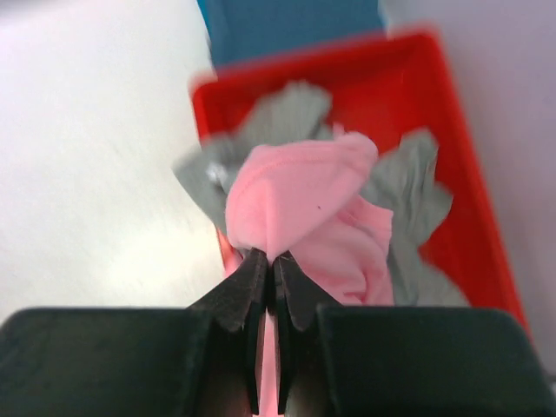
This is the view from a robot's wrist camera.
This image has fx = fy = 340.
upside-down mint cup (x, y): No upside-down mint cup visible
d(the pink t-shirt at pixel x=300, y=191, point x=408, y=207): 11.7 in
